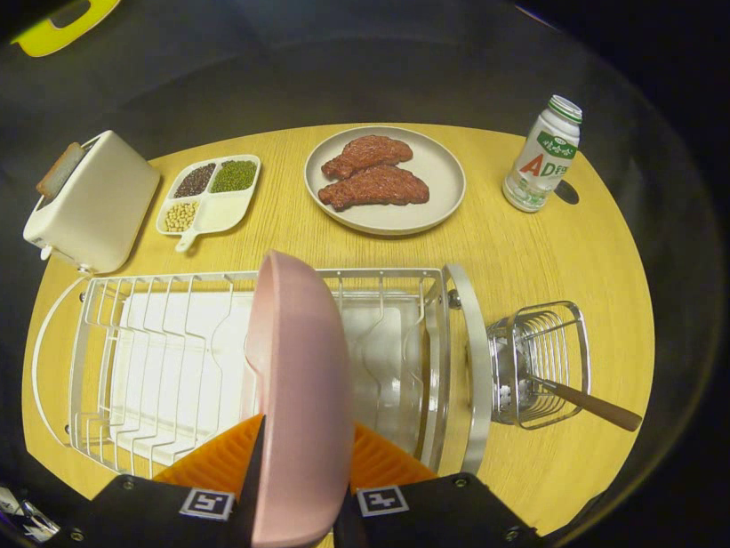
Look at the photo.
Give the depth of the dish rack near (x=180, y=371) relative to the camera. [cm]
26.2cm
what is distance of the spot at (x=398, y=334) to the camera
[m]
0.274m
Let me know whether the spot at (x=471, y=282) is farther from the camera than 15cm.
yep
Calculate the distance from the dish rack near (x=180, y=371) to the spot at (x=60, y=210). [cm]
27.8cm
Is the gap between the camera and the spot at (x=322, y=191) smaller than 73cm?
yep
